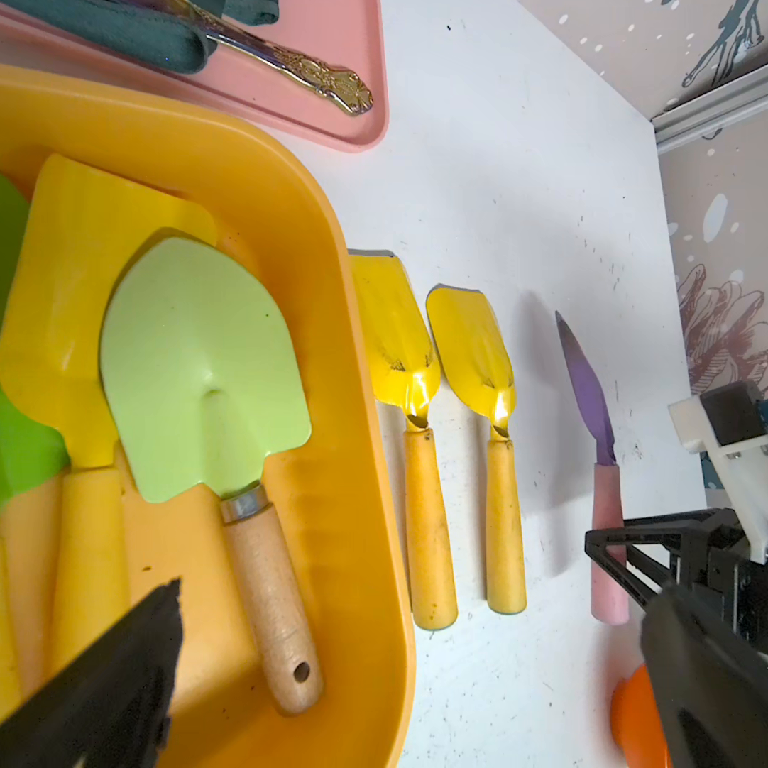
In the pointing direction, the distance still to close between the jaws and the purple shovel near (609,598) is 6.0 in.
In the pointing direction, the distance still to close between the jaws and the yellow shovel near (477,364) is 8.1 in.
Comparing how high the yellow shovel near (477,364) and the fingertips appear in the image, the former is higher.
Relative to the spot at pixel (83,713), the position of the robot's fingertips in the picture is higher.
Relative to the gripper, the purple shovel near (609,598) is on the right.
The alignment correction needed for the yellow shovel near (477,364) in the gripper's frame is 1.5 in right and 2.7 in down.
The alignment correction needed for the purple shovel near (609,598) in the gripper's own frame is 5.1 in right and 8.3 in down.
